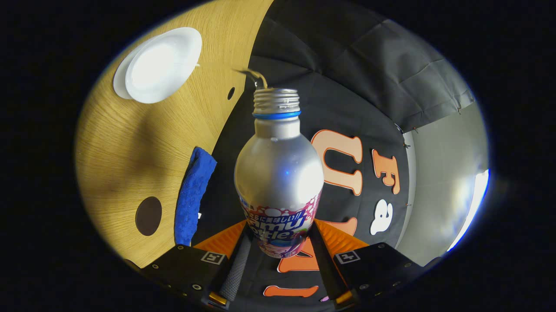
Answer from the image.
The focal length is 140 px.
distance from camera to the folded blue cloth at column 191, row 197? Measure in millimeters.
338 mm

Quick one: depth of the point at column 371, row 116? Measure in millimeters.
727 mm

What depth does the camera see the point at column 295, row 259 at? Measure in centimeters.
39.5 cm

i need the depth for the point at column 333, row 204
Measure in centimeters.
49.4 cm

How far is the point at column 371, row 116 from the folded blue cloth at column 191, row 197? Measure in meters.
1.045 m

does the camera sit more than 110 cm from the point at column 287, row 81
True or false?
false

